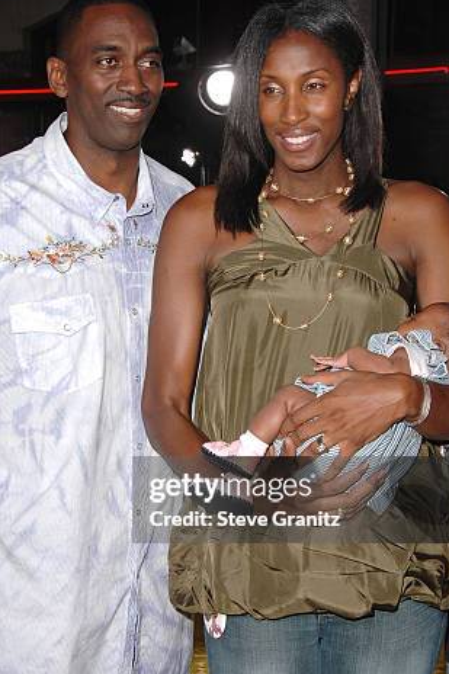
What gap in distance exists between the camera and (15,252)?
2.49 meters

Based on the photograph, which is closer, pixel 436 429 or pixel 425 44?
pixel 436 429

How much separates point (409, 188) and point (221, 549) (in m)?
0.84

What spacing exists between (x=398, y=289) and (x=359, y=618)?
66 centimetres

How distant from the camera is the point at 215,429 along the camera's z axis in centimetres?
239

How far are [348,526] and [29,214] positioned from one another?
0.97 m

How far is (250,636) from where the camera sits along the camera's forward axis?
89.4 inches

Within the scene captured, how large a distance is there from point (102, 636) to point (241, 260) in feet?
2.87

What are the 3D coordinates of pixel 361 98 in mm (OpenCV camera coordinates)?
(293, -513, 2468)

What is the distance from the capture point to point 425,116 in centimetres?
1057

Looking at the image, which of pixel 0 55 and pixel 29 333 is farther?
pixel 0 55

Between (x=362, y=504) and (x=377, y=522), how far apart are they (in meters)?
0.06

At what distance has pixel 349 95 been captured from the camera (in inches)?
95.8

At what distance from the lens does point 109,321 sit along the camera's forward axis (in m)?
2.47

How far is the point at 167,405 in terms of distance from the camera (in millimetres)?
2321

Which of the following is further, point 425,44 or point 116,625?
point 425,44

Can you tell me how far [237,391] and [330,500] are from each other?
0.30 m

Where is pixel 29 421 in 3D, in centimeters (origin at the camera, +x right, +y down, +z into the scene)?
(-41, 18, 241)

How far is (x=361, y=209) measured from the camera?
2.40 m

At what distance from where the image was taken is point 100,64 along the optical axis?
8.72 ft

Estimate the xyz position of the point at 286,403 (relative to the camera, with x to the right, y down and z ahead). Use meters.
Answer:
(0.12, 0.13, 2.24)
